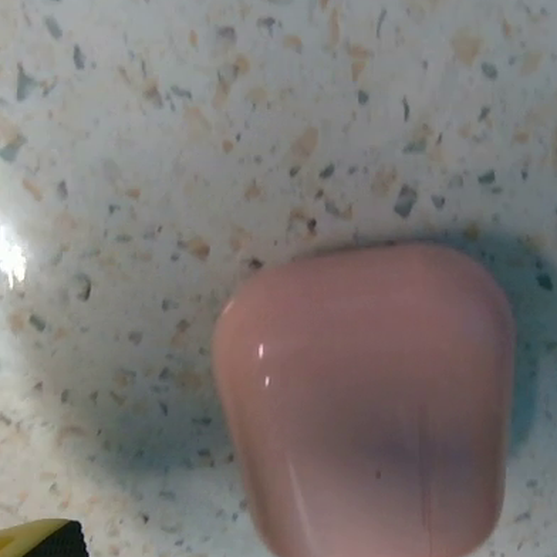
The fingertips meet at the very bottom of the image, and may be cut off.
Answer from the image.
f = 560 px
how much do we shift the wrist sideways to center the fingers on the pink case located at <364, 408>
Right 0.1 inches
